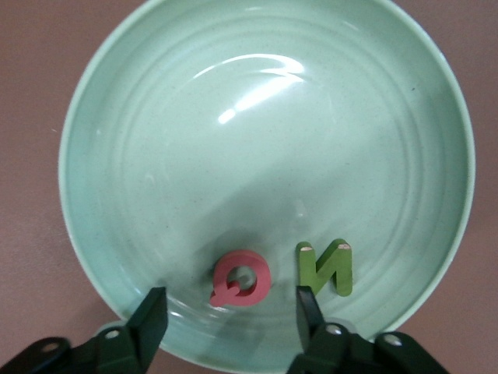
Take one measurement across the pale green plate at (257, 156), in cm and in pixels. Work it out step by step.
Actual size ≈ 19.6 cm
Opposite edges: (60, 187), (473, 187)
Apparent size = 473 - 60 = 413 px
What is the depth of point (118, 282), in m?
0.15
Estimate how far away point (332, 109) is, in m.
0.16
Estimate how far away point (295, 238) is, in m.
0.17
